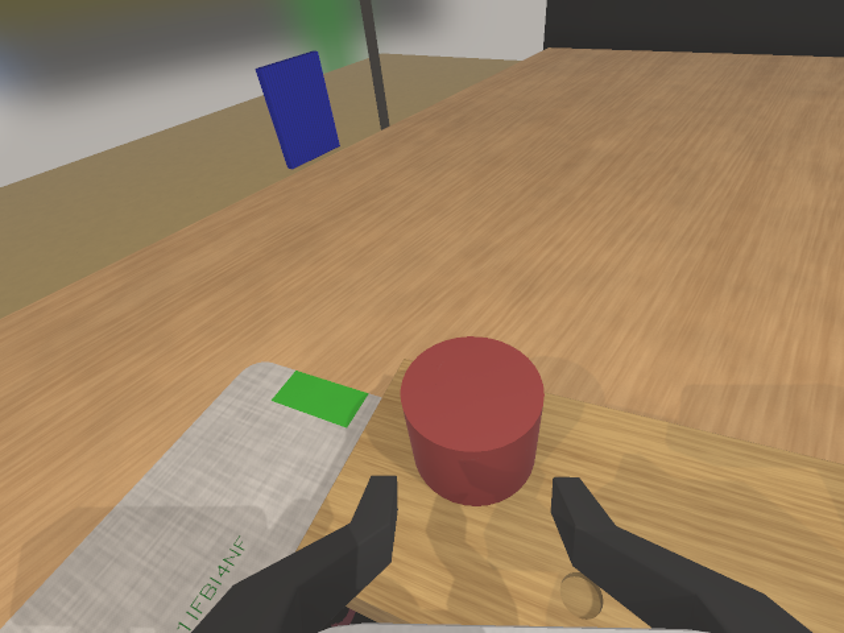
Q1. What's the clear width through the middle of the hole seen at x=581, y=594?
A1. About 1.4 cm

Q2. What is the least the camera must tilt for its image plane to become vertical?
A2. About 42°

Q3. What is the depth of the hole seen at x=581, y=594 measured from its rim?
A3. About 0.5 cm

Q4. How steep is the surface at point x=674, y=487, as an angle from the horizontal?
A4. About 0°

